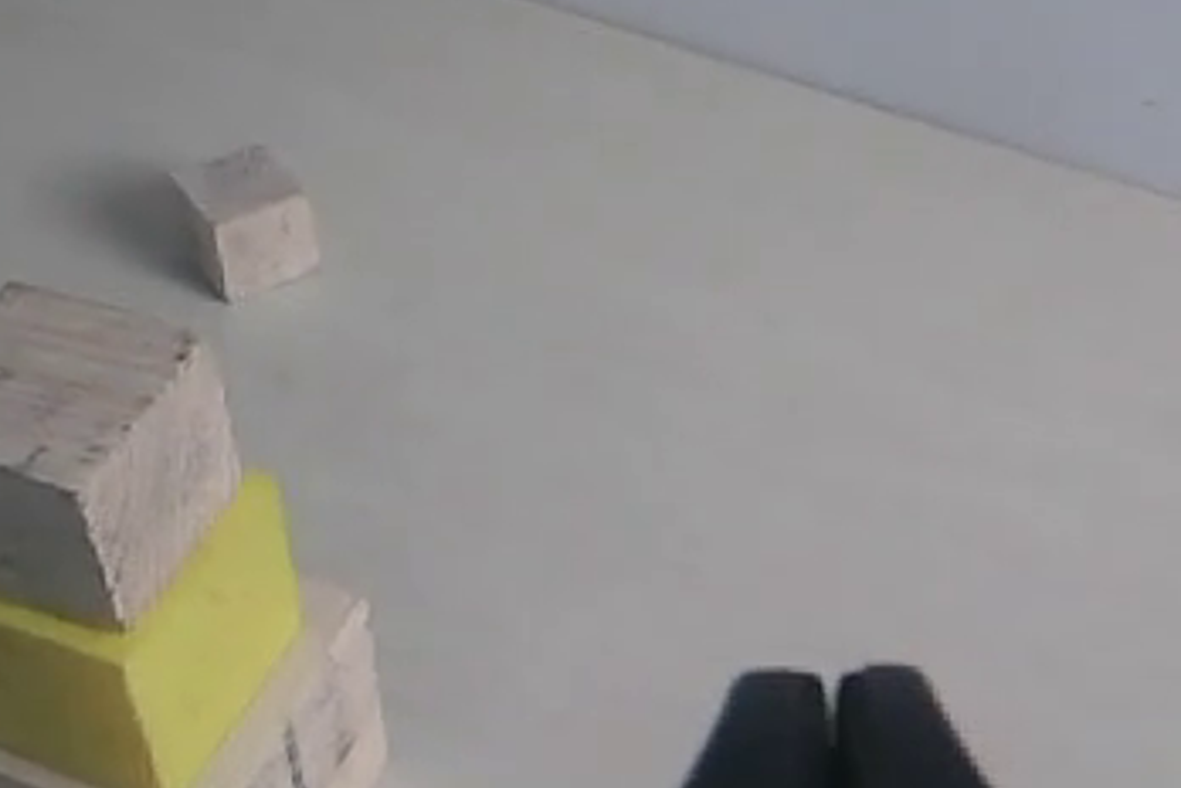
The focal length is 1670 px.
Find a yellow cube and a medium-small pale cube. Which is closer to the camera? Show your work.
Yellow cube: pixel (130, 708), depth ≈ 37.7 cm
Medium-small pale cube: pixel (252, 222), depth ≈ 64.3 cm
Compare the depths: 37.7 < 64.3
Closer to the camera: yellow cube
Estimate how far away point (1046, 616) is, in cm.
57.1
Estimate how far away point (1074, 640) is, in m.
0.564
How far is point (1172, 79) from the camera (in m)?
0.724
